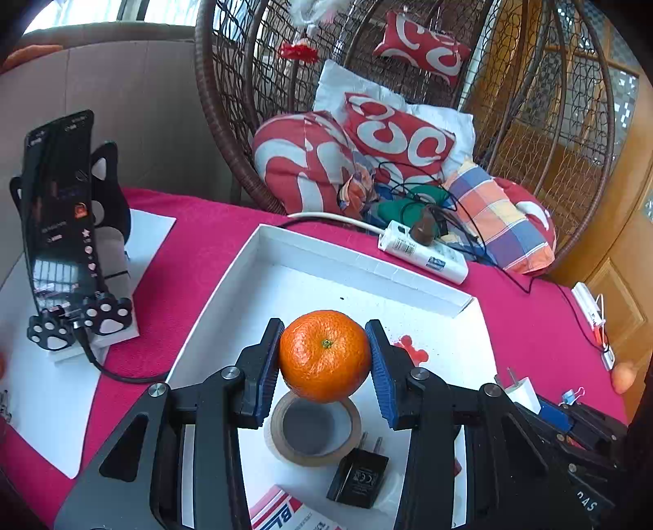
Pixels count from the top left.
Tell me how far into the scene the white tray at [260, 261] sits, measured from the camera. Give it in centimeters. It's about 24.7cm away.
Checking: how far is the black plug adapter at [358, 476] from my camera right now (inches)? Estimated at 4.6in.
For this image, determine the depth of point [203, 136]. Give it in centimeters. It's 59.3cm away.
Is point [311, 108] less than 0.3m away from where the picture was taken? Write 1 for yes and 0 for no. 0
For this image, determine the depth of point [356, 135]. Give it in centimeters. It's about 60.1cm away.
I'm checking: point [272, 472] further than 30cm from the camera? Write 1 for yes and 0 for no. 0
